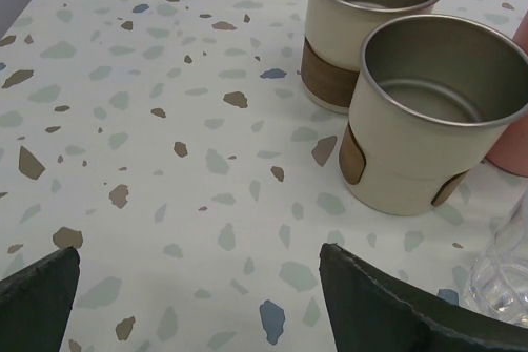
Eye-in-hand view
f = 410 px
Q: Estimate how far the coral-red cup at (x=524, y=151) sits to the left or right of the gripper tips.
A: right 18 centimetres
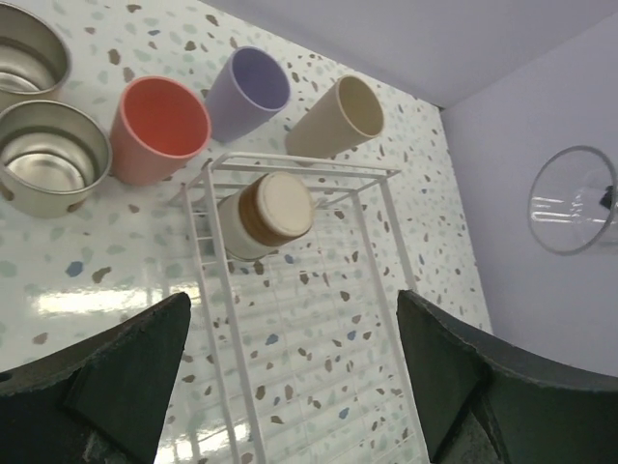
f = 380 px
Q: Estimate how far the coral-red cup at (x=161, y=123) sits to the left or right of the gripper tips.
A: left 14 centimetres
